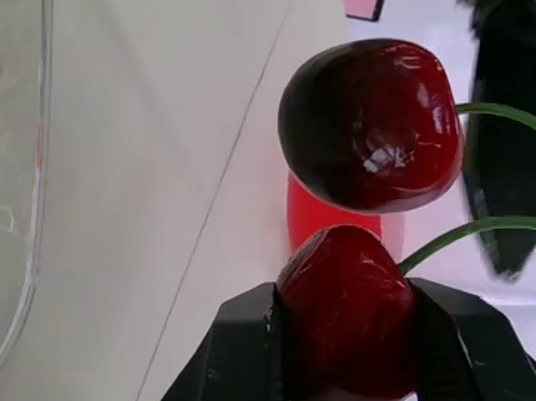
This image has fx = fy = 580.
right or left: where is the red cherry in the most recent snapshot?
Right
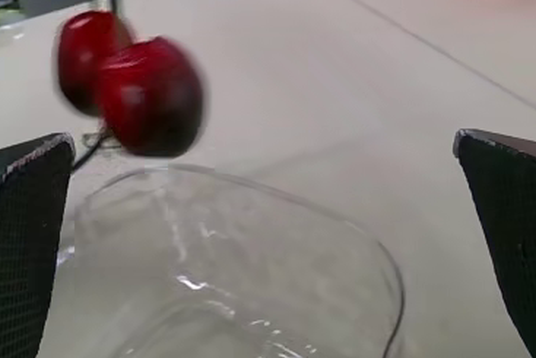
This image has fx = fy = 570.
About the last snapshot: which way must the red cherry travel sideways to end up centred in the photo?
Right
